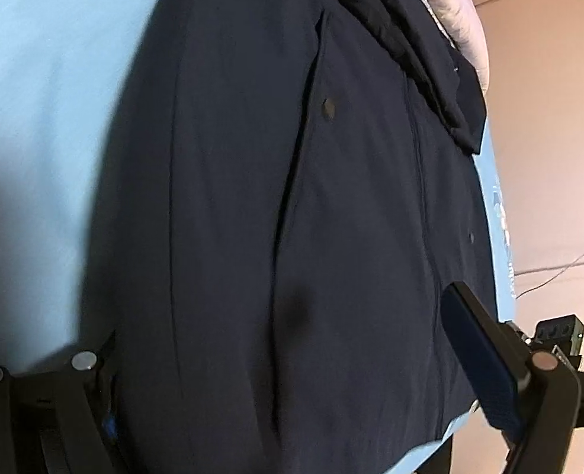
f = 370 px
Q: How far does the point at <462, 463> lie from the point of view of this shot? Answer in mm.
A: 1051 mm.
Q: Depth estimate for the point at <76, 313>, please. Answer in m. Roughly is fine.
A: 0.10 m.
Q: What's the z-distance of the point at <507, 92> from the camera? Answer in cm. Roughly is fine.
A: 115 cm.
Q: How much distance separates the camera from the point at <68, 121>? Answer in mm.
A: 105 mm.
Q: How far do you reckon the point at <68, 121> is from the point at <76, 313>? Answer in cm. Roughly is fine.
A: 6 cm.
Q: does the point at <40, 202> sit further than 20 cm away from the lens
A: No.
